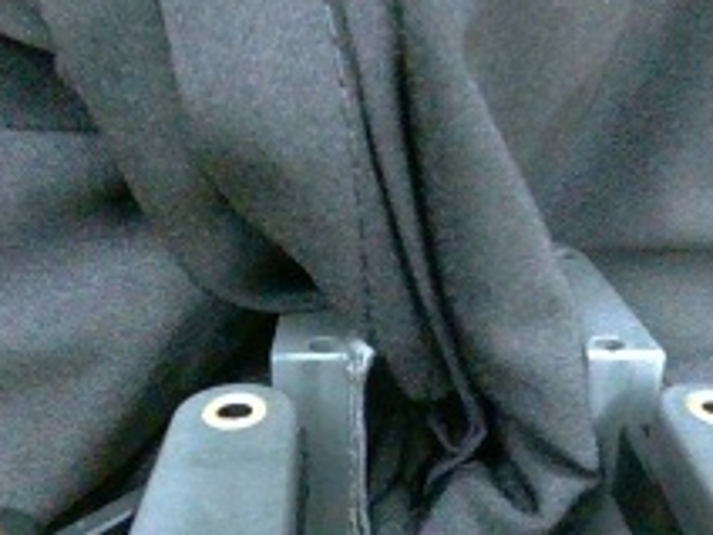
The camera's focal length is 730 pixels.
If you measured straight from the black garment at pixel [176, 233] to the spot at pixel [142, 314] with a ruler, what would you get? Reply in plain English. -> Straight-line distance, the black garment at pixel [176, 233] to the spot at pixel [142, 314]: 10 mm.
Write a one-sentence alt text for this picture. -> Dark grey fabric lies in folds behind and between the metal fingers of a gripper.
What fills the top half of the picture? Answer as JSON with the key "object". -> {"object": "dark grey fabric"}
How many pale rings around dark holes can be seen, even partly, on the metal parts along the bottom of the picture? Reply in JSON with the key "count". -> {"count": 2}
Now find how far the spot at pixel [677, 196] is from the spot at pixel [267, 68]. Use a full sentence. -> Taking depth into account, the spot at pixel [267, 68] and the spot at pixel [677, 196] are 57 mm apart.
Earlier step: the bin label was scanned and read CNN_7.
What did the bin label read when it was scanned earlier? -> The bin label read CNN_7.
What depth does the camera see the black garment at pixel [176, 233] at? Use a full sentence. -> The black garment at pixel [176, 233] has a depth from the camera of 82 mm.
